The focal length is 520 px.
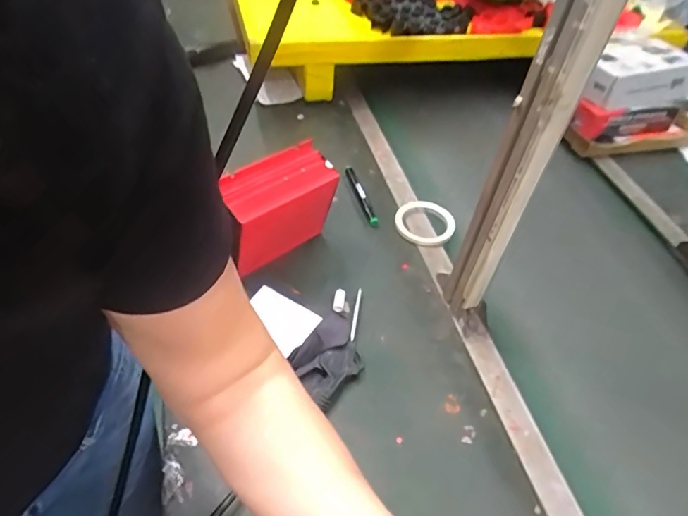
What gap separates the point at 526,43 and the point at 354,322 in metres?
0.660

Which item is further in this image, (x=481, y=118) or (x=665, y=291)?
(x=481, y=118)

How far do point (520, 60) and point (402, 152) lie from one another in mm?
286

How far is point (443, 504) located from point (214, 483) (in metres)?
0.252

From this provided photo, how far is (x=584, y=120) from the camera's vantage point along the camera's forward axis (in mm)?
1019

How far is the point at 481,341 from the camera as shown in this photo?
0.704 m

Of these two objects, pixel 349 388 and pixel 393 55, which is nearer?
pixel 349 388

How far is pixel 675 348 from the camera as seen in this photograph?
0.793 meters

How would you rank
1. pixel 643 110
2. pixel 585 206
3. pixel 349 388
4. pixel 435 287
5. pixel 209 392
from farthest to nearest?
1. pixel 643 110
2. pixel 585 206
3. pixel 435 287
4. pixel 349 388
5. pixel 209 392

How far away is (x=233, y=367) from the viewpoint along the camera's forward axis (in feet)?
1.052

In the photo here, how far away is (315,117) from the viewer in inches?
40.45

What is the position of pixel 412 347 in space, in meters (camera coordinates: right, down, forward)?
(0.091, 0.120, 0.692)

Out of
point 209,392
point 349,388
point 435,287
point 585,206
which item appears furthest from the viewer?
point 585,206

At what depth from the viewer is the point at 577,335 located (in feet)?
2.945

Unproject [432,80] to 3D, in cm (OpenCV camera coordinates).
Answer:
(17.4, -34.9, 101.6)

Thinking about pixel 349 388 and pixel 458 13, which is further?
pixel 458 13

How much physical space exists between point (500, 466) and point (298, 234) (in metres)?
0.430

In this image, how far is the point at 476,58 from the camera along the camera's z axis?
40.01 inches

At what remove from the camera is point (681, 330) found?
789 millimetres

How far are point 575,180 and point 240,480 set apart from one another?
2.698ft

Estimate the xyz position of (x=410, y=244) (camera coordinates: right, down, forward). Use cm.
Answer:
(10.7, -2.1, 82.6)

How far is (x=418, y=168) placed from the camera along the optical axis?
1092mm

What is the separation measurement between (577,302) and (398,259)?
0.336 meters
